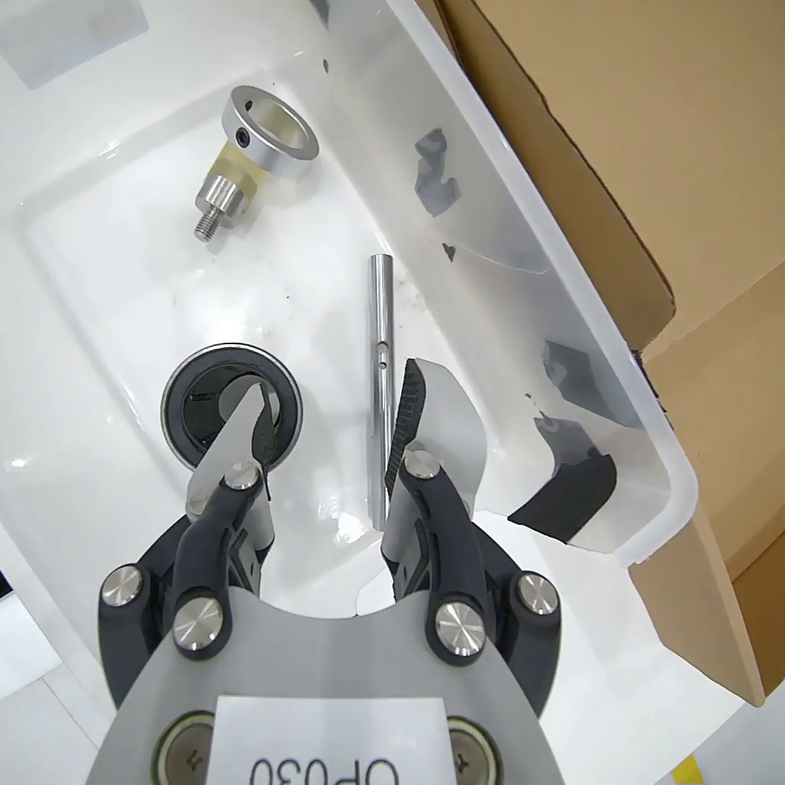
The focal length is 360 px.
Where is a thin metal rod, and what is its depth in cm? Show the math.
Pixel: (381, 327)
Edge pixels: (381, 529), (383, 253)
Size in the image = √((383 − 381)² + (529 − 253)²) = 276 px
True size ≈ 15.9 cm
Distance from the camera = focal length × true size / size in the image = 360 × 15.9 / 276 = 20.7 cm
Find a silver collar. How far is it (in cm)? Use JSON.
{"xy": [245, 123], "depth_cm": 15.4}
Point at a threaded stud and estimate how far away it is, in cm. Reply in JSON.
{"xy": [223, 196], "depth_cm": 17.3}
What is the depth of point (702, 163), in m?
0.168
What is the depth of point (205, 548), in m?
0.073
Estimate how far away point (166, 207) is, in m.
0.192
